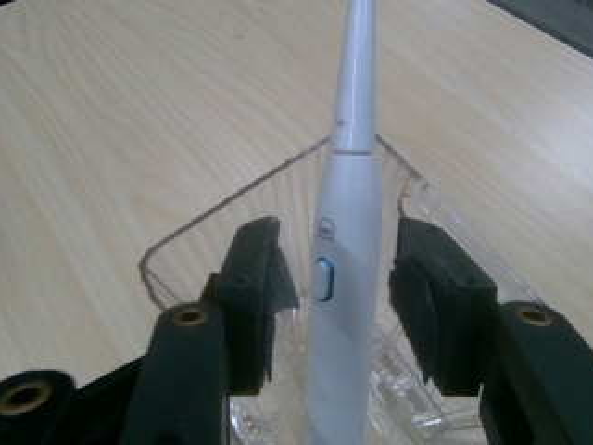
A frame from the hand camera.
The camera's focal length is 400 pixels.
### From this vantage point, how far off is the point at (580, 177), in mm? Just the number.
266

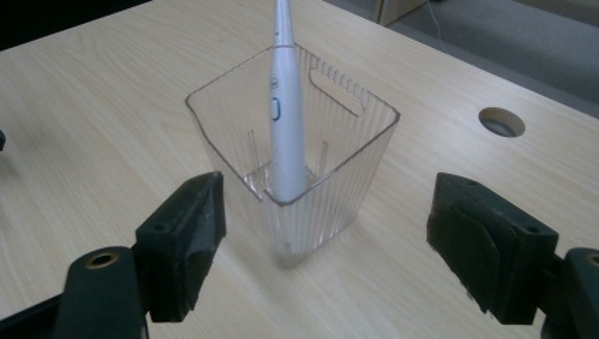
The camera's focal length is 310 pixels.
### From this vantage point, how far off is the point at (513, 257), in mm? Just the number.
66

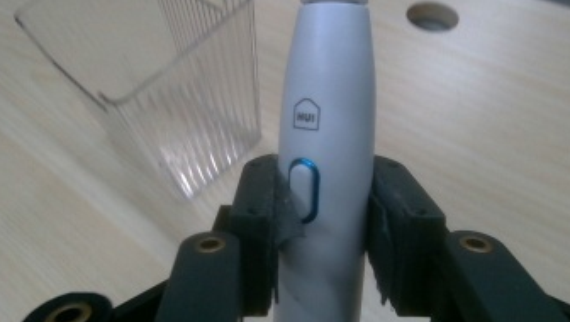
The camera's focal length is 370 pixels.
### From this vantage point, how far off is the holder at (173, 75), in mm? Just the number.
169

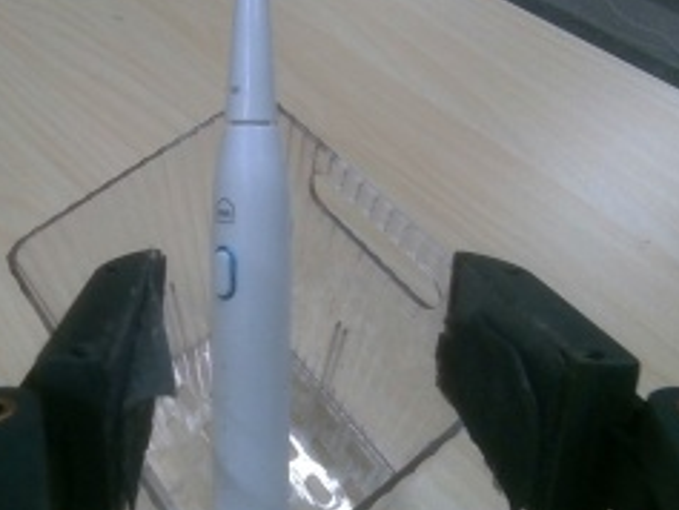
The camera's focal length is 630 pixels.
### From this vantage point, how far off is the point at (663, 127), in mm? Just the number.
375

